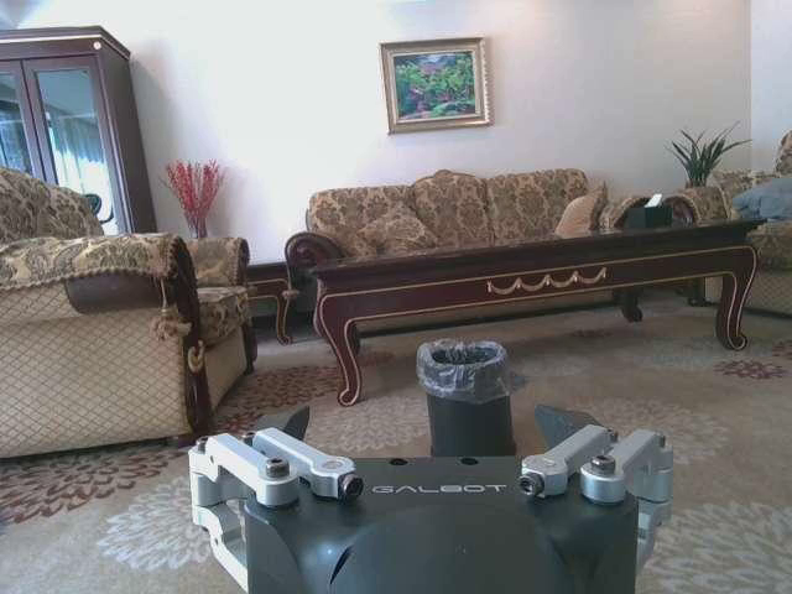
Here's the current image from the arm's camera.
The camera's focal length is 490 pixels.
Which is nearer to the camera, would you say: the framed painting or the trash bin? Return JSON.
Answer: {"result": "trash bin"}
